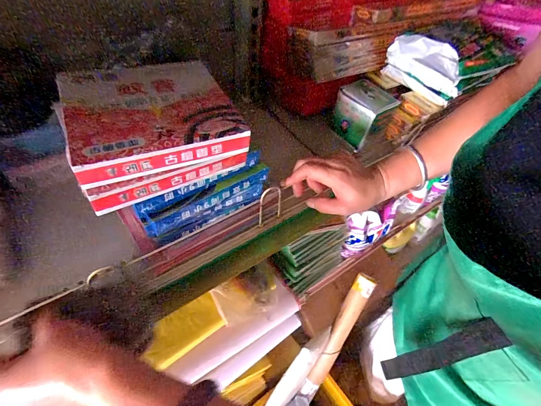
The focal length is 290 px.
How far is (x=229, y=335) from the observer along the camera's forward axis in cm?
52.4

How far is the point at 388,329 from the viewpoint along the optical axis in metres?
0.837

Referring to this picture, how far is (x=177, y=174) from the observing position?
0.257m

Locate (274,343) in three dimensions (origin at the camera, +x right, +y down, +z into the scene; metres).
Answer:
(0.009, 0.289, 0.608)

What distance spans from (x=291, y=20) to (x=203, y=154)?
37.8 centimetres

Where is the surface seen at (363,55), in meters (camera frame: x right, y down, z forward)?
(0.169, -0.266, 0.533)

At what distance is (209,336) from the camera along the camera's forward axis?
511 millimetres

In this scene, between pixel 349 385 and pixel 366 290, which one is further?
pixel 349 385

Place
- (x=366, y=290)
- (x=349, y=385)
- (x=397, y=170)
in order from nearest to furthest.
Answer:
(x=397, y=170), (x=366, y=290), (x=349, y=385)

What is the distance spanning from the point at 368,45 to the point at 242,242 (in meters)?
0.416

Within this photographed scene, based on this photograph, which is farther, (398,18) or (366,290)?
(366,290)

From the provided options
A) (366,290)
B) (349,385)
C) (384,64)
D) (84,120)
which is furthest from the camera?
(349,385)

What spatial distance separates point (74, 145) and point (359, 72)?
1.637ft

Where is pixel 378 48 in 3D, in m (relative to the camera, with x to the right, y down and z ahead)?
(0.197, -0.280, 0.535)

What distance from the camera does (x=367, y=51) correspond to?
53.1cm

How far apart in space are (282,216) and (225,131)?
186 millimetres

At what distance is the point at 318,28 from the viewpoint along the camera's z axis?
556mm

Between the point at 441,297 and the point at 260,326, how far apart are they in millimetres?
315

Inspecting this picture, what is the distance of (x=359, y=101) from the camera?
1.581 feet

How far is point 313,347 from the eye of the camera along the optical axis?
66.9 cm

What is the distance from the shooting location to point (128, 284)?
317 millimetres

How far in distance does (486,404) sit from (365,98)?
0.480 metres

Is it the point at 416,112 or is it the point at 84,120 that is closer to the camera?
the point at 84,120
